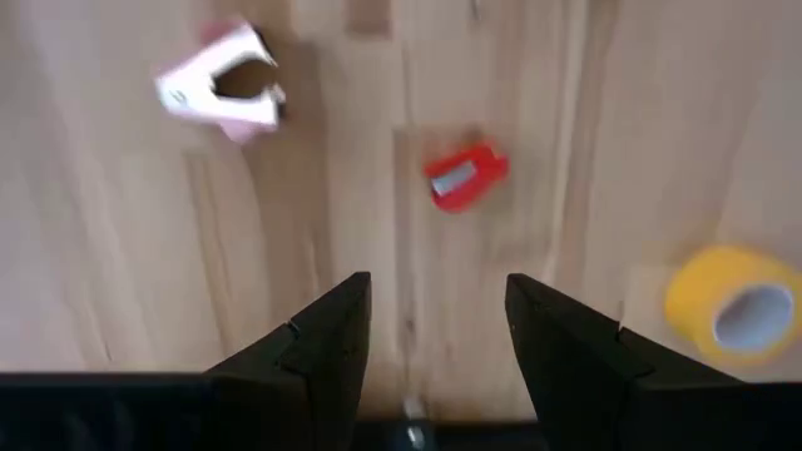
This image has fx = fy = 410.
Question: If paint floods the photo upward from the bottom, does the pink staple remover at 196,93 stay clear of it longer than the yellow tape roll at 733,301?
Answer: yes

Question: Would a coin placed midway between the yellow tape roll at 733,301 and the pink staple remover at 196,93 be on the left of the pink staple remover at 196,93 in the photo?
Answer: no

Question: Ranking the objects by how close they appear to the image's bottom edge, closest first, does the yellow tape roll at 733,301 rank above the pink staple remover at 196,93?
Answer: yes

